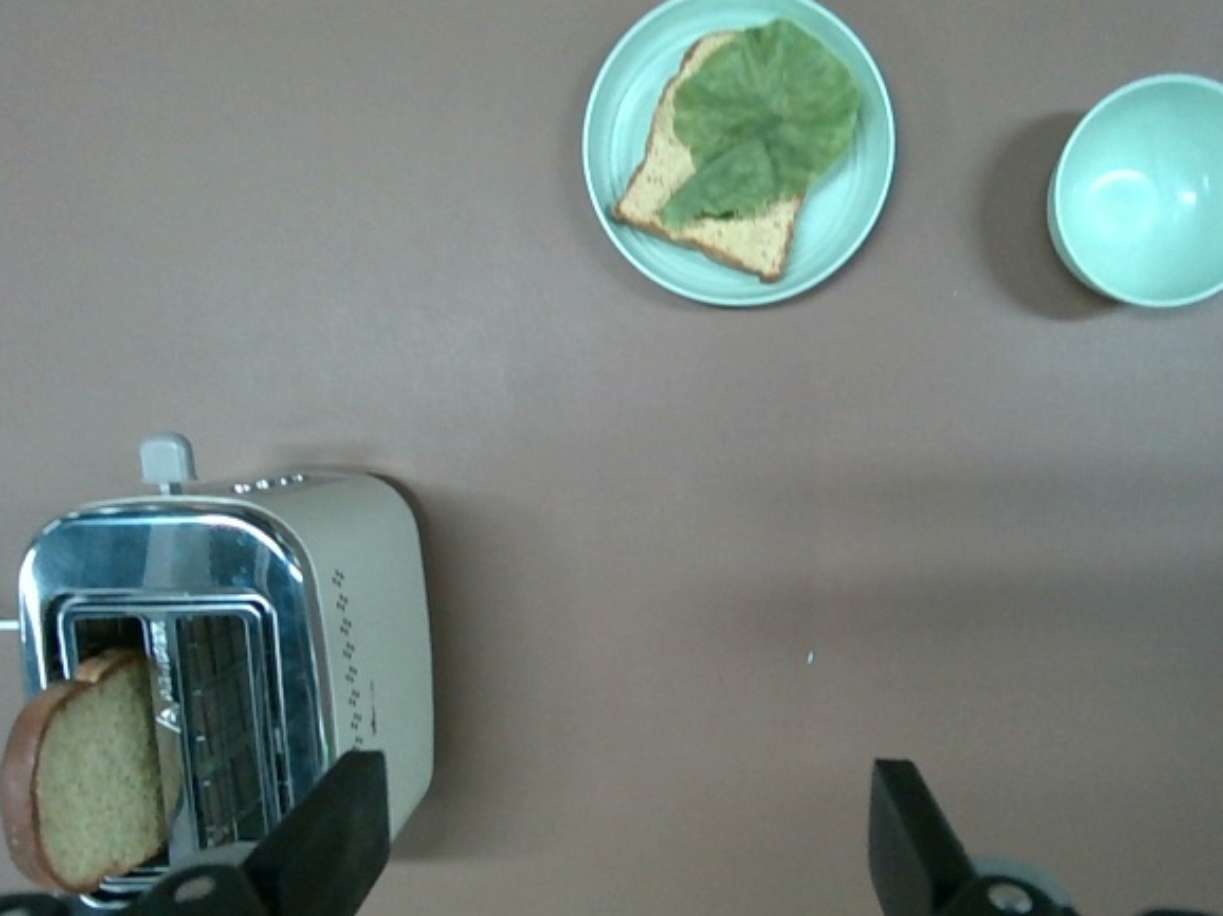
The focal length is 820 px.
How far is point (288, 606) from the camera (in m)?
0.41
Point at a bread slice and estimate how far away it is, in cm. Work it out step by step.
Pixel: (85, 817)
Endpoints: (69, 682), (91, 888)
Apparent size = √((91 − 69)² + (888 − 682)²) = 207 px
True size ≈ 10.2 cm
Distance = focal length × true size / apparent size = 820 × 10.2 / 207 = 40.4 cm
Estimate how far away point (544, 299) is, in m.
0.56
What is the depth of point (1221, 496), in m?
0.56
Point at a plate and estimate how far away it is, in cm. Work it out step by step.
Pixel: (841, 210)
Endpoints: (626, 33), (849, 256)
Apparent size = √((849 − 626)² + (256 − 33)²) = 315 px
True size ≈ 20.0 cm
Distance = focal length × true size / apparent size = 820 × 20.0 / 315 = 52.1 cm
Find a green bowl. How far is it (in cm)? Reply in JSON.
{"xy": [1166, 187], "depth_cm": 52.6}
